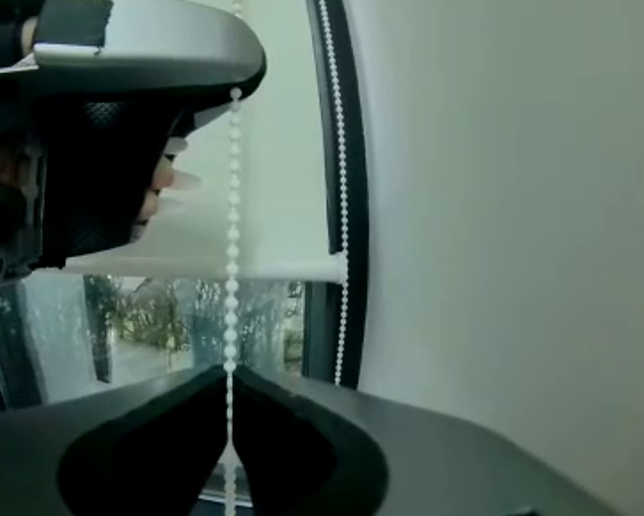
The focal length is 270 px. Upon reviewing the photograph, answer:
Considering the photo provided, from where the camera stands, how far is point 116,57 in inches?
2.30

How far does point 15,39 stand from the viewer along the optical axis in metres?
0.04

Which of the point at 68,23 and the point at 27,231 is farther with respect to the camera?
the point at 27,231

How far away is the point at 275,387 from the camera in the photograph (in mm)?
72

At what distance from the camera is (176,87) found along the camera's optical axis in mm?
82

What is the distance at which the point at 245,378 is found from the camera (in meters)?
0.07

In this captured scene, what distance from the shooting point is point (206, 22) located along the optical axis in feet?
0.25

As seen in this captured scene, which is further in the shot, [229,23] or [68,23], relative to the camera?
[229,23]

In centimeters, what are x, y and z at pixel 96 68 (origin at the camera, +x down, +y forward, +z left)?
(-6.7, 5.7, 7.2)

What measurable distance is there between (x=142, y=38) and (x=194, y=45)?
0.78 inches

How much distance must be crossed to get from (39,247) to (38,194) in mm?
26

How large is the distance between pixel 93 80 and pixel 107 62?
0.01 metres

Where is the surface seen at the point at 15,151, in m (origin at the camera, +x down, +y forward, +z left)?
(-0.048, 0.062, 0.131)

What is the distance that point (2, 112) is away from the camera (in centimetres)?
4.6

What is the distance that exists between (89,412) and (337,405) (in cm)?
5.9

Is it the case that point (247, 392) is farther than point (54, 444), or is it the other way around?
point (247, 392)

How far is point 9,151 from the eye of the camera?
60 mm
